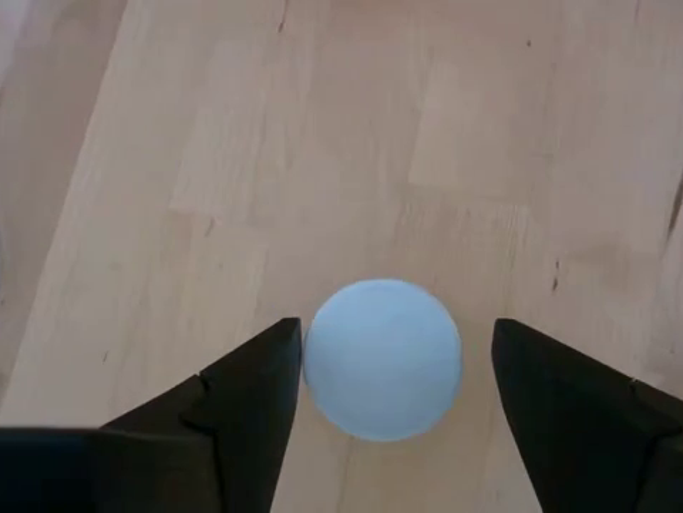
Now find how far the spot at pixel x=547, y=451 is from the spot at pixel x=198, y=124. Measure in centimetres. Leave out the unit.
17.2
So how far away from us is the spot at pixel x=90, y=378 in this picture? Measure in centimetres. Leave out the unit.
17.8
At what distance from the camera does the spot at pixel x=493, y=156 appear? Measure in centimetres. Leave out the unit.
17.6
